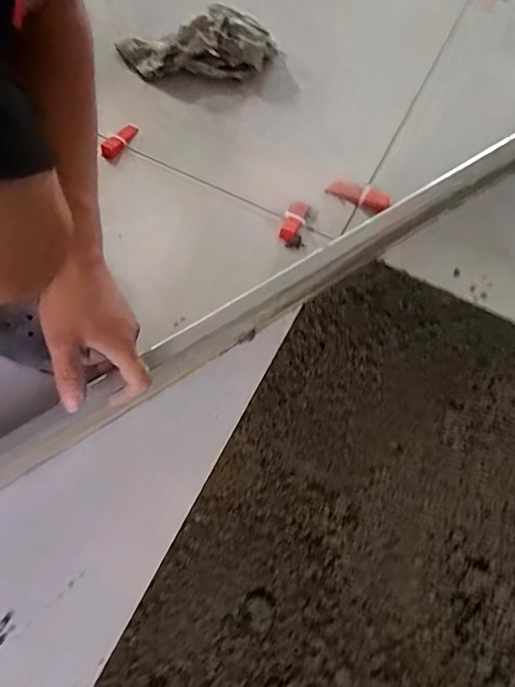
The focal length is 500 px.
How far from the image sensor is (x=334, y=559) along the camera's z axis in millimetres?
503

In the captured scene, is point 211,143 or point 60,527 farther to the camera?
point 211,143

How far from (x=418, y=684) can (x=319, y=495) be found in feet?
0.62

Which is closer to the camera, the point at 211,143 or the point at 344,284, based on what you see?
the point at 344,284

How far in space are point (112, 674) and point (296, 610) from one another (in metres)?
0.18

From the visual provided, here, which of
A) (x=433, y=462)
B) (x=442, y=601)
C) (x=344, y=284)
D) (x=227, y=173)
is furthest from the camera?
(x=227, y=173)

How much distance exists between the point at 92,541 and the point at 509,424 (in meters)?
0.47

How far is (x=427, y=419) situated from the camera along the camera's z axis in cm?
57.0

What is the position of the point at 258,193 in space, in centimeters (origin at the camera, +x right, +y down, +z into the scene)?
(0.1, -20.4, 67.7)

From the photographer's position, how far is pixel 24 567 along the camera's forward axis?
480 millimetres

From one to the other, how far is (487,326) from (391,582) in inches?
12.90

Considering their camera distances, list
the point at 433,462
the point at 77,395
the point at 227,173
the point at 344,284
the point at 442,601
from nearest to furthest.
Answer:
1. the point at 77,395
2. the point at 442,601
3. the point at 433,462
4. the point at 344,284
5. the point at 227,173

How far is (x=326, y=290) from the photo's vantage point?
61.5cm

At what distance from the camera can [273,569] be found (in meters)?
0.50

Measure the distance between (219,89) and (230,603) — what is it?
69.1 cm

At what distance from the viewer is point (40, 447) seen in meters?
0.51

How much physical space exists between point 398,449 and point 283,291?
218 mm

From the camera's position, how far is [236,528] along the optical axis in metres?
0.51

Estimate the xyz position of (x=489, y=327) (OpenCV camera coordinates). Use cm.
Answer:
(29.1, -2.0, 62.3)

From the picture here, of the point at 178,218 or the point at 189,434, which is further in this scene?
the point at 178,218

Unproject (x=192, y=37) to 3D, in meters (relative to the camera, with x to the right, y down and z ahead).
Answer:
(-0.097, -0.457, 0.744)

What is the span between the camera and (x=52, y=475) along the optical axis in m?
0.51

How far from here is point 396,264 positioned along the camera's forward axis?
658 millimetres
